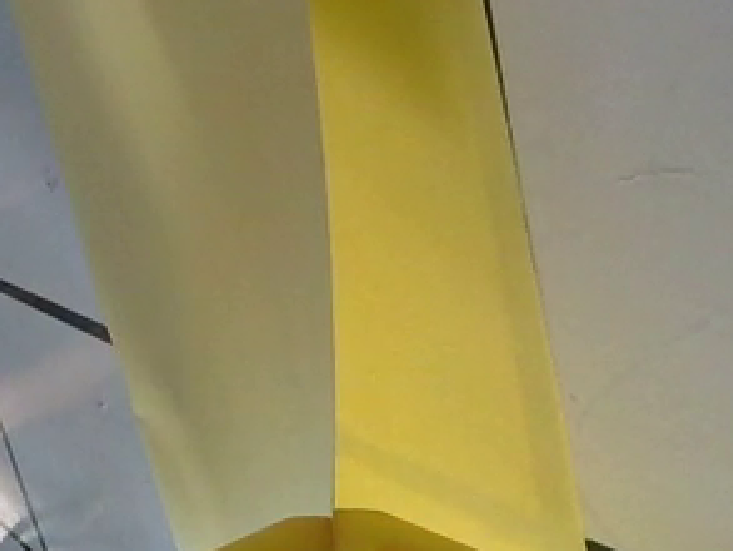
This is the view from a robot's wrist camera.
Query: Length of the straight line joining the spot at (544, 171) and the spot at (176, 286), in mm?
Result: Best guess: 78 mm.
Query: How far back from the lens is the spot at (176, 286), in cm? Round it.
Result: The depth is 15 cm.
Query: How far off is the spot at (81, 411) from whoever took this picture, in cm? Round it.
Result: Roughly 21 cm from the viewpoint.
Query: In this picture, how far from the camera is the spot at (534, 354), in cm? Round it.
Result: The camera is 10 cm from the spot at (534, 354).
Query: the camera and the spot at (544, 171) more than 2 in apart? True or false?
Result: True
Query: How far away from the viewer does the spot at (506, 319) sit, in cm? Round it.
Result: Its depth is about 10 cm.
